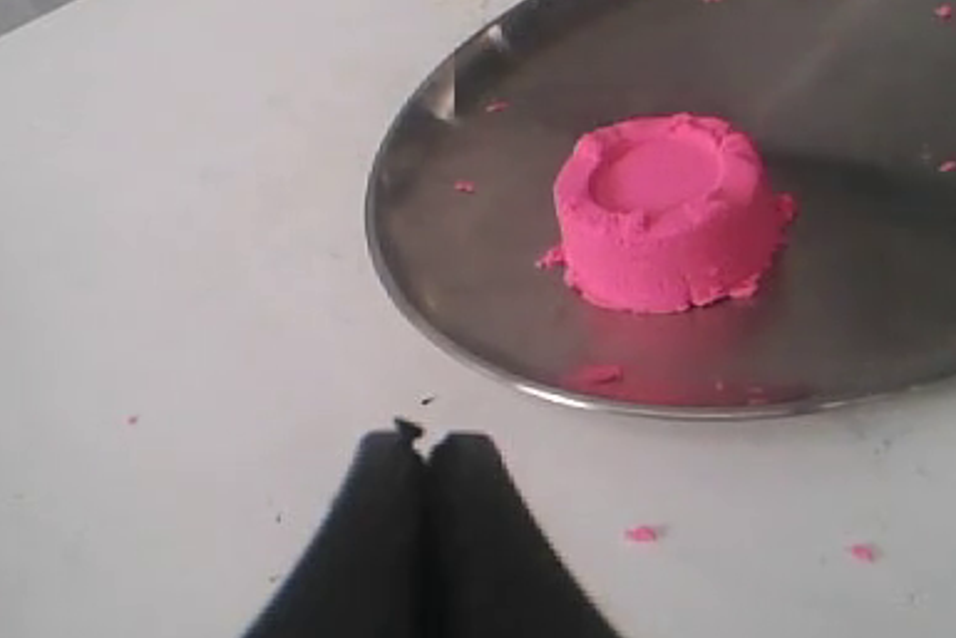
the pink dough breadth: 3 inches.
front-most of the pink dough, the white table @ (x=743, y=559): The white table.
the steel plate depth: 16 inches.
